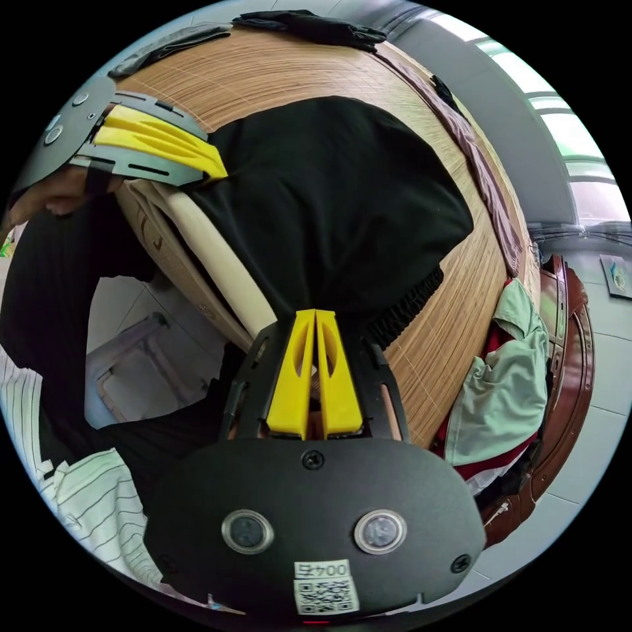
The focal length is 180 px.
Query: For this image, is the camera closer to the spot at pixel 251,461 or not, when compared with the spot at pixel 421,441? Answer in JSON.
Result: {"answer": true}
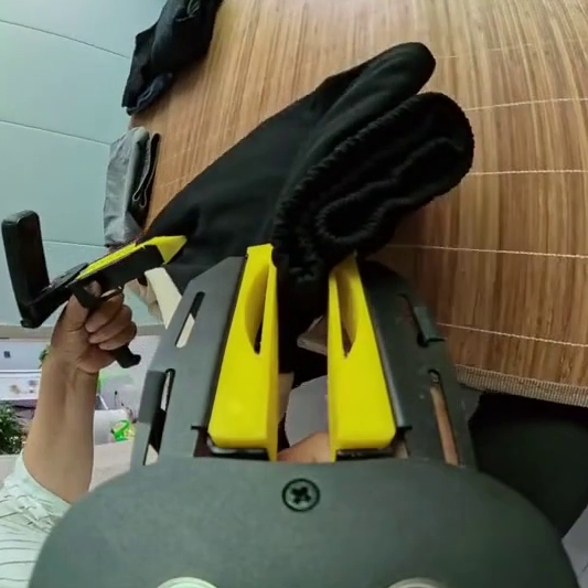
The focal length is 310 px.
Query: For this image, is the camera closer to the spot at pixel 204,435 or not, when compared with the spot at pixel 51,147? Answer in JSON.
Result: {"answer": true}
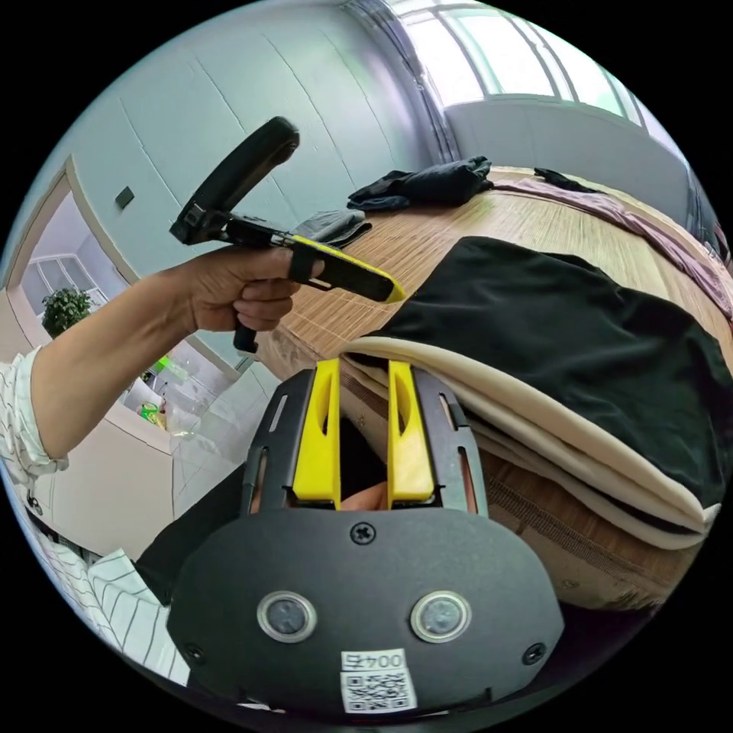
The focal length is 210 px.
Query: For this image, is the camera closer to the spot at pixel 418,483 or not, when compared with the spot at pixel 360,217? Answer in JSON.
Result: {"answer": true}
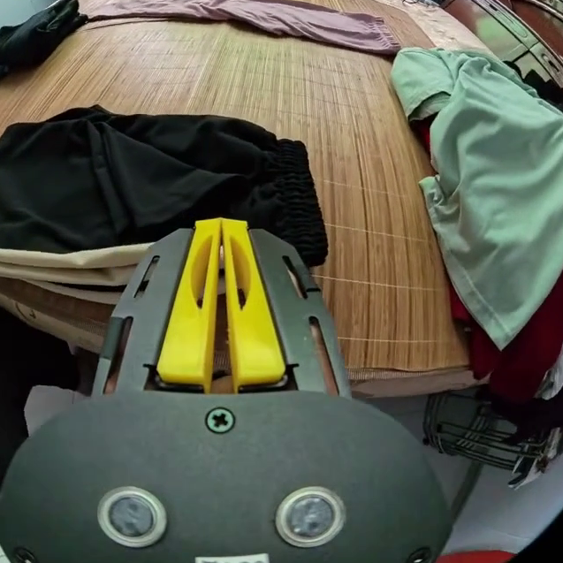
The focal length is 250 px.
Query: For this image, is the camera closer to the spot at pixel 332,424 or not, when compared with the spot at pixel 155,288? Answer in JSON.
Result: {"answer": true}
